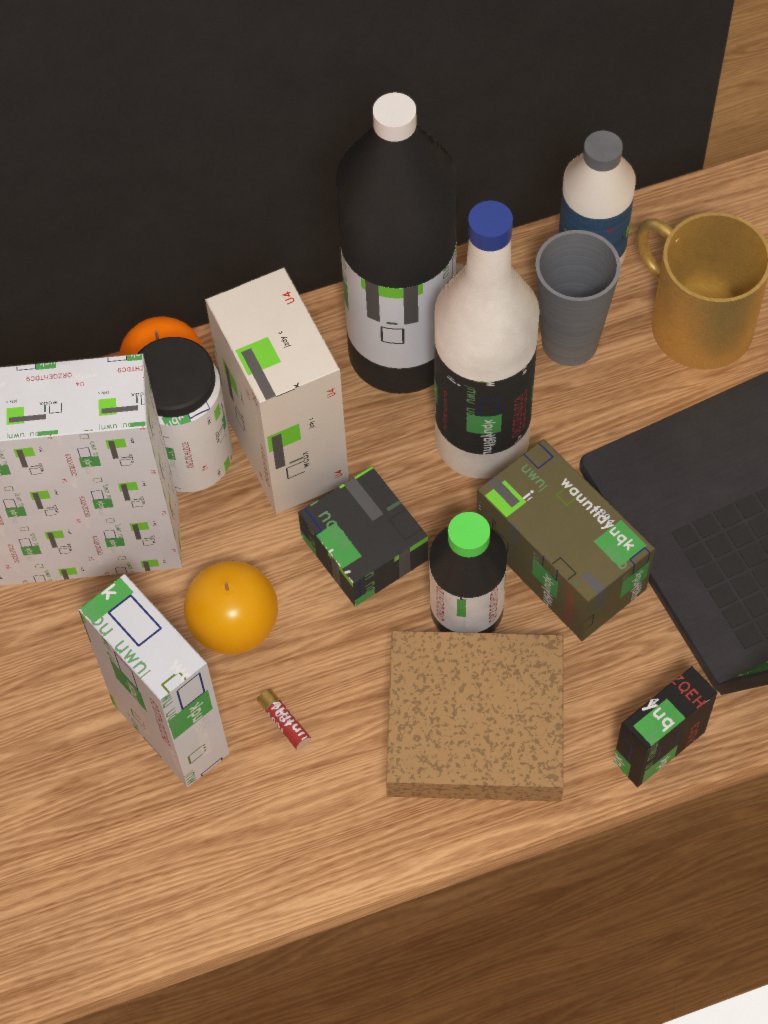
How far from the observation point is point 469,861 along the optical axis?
150.8cm

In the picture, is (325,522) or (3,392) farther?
(325,522)

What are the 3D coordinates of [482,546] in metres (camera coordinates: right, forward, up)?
(0.070, 1.480, -0.025)

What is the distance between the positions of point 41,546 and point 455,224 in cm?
39.4

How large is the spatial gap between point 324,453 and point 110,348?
0.682 metres

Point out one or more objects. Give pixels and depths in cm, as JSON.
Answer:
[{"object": "bottle", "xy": [485, 352], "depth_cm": 148.5}, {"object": "battery", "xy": [283, 719], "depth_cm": 154.7}]

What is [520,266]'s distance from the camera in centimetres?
174.4

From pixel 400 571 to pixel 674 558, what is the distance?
0.212 m

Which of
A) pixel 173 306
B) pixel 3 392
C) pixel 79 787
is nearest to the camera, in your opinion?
pixel 3 392

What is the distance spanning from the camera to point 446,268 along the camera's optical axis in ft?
5.126

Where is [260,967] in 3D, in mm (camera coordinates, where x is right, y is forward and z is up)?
(-139, 2343, -514)

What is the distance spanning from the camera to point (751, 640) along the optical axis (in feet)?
5.147

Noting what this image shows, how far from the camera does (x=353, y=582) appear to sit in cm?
156.5

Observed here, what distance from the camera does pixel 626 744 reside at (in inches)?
58.68

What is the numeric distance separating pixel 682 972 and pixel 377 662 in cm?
91.5

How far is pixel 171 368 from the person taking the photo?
155.0 centimetres

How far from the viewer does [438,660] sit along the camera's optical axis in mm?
1546

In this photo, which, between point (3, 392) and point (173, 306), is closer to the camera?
point (3, 392)
